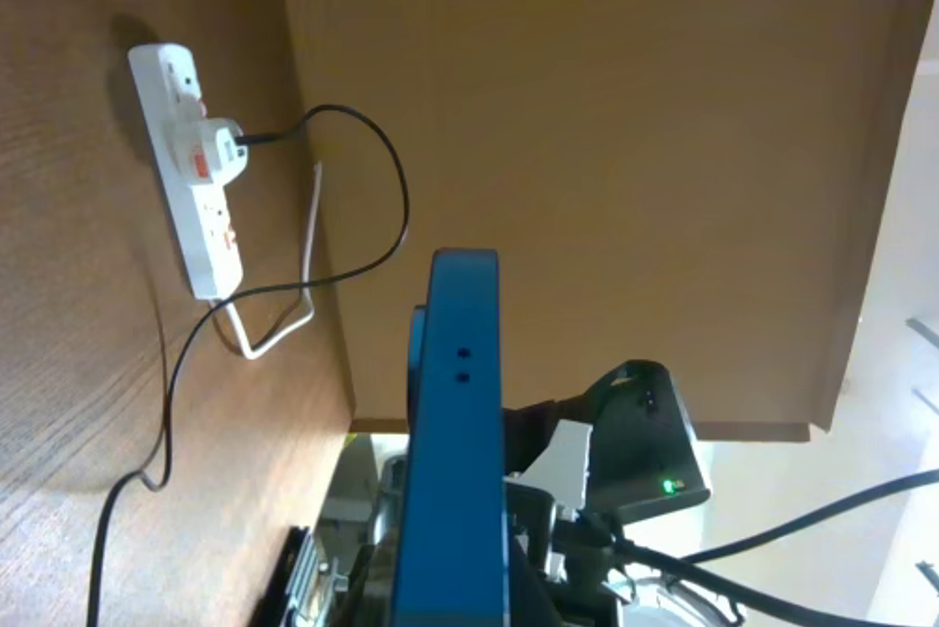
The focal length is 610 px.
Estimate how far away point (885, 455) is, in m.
2.542
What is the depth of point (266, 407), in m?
0.688
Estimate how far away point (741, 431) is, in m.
0.972
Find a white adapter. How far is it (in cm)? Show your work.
Pixel: (202, 158)
Edge pixels: (171, 43), (236, 287)
Span in pixels = sqrt((236 - 171)**2 + (287 - 43)**2) = 253 px
True span ~ 20.6 cm
Depth = focal length * true span / span in pixels = 610 * 20.6 / 253 = 49.7 cm
